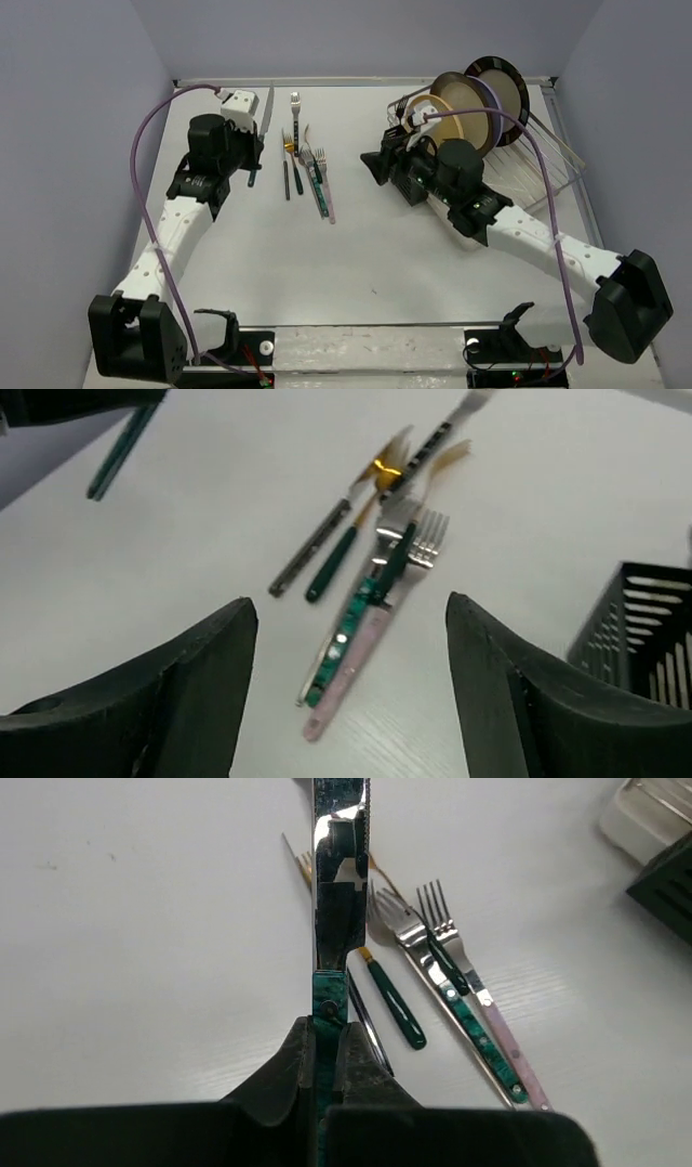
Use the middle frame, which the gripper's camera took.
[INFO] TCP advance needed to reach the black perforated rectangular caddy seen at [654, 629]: 66 millimetres
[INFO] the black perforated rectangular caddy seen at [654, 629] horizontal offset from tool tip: 167 millimetres right
